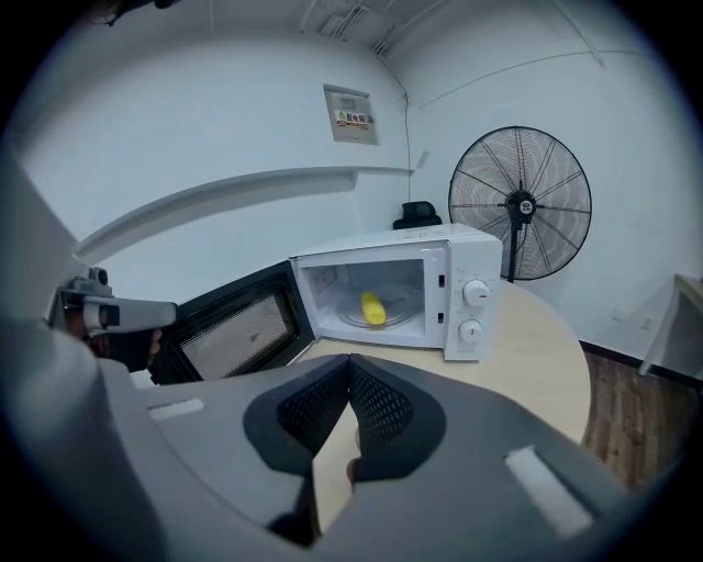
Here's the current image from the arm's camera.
the point at [432, 327] depth (from camera) (centimeters): 31.7
shallower of the point at [439, 334] and the point at [410, 164]: point at [439, 334]
the point at [266, 249] distance from lens (centimeters): 107.4
